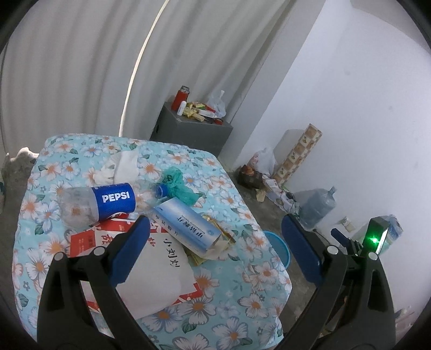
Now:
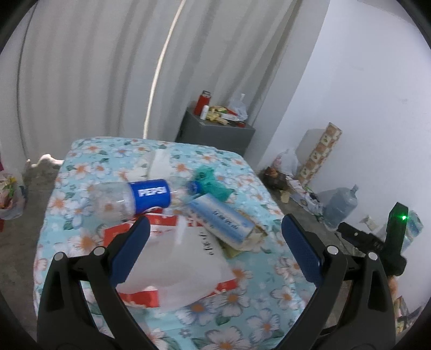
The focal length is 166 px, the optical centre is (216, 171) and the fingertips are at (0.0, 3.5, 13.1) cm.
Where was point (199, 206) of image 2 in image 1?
[164, 212]
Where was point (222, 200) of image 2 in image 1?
[189, 204]
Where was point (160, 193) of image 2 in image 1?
[124, 199]
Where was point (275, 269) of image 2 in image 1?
[243, 277]
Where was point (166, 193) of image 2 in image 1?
[130, 198]
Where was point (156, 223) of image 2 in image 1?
[119, 230]
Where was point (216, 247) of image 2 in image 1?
[180, 255]
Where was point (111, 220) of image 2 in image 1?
[78, 225]
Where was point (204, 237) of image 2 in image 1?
[169, 244]
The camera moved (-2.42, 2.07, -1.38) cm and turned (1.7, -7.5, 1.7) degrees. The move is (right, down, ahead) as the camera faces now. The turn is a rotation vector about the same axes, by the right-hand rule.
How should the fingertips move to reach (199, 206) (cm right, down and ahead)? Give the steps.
Same point in image 1: (164, 212)
Lens distortion: too large to triangulate
Estimated depth ≈ 31.9 cm
Right of the camera ≈ -3.3 cm
Down from the camera ≈ 6.9 cm
Offset = (right, down, depth) - fingertips = (-3.3, 6.9, 31.9) - (0.0, 3.5, 13.1) = (-3.3, 3.4, 18.8) cm
If I closed now, would that point be between the fingertips? no
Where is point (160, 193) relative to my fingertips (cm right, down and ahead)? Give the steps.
Same point in image 1: (124, 199)
Lens distortion: too large to triangulate
Estimated depth ≈ 28.8 cm
Right of the camera ≈ -10.1 cm
Down from the camera ≈ 4.0 cm
Offset = (right, down, depth) - fingertips = (-10.1, 4.0, 28.8) - (0.0, 3.5, 13.1) = (-10.1, 0.5, 15.7) cm
If I closed now, would that point be between the fingertips? no
